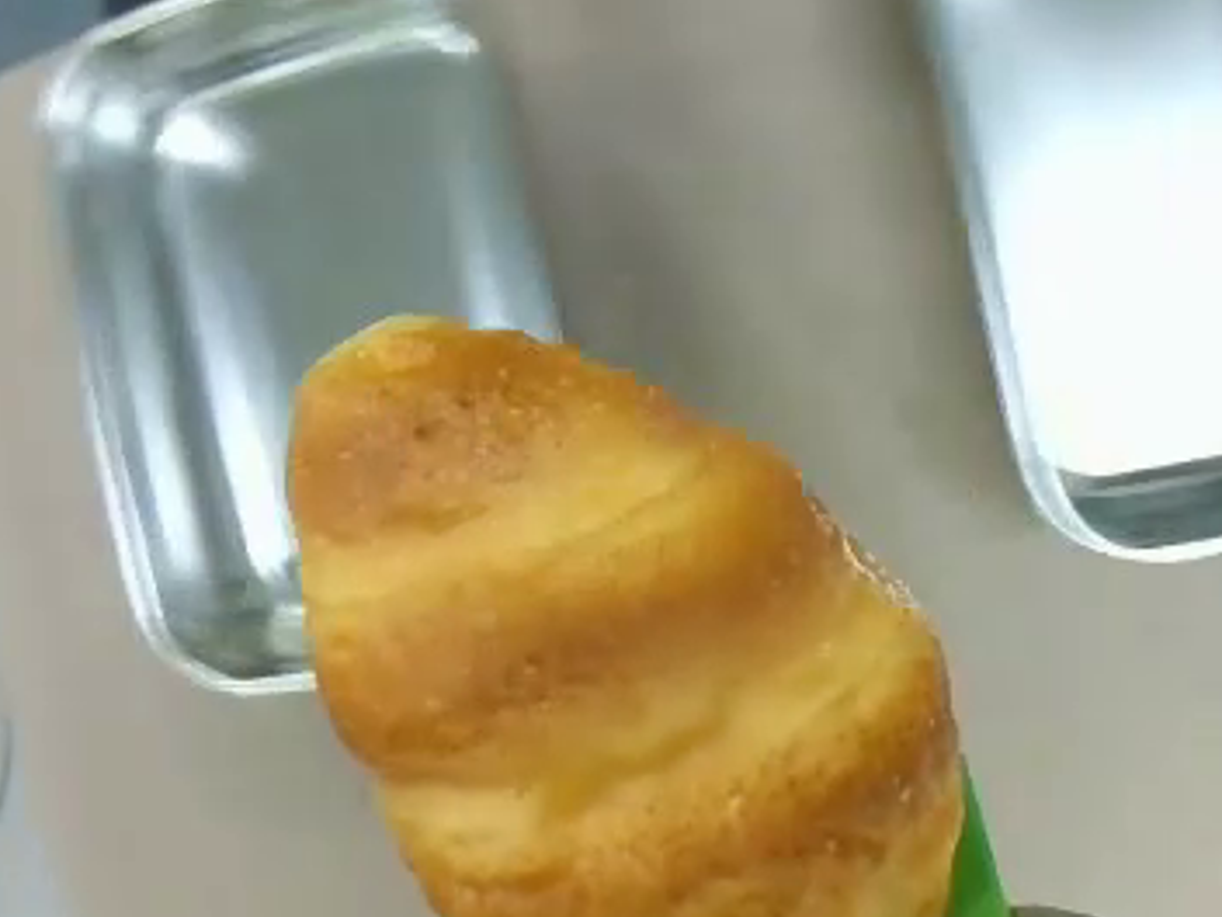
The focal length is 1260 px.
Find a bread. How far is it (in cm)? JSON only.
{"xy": [647, 713], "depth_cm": 10.2}
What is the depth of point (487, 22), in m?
0.346
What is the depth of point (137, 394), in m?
0.334
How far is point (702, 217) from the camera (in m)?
0.350
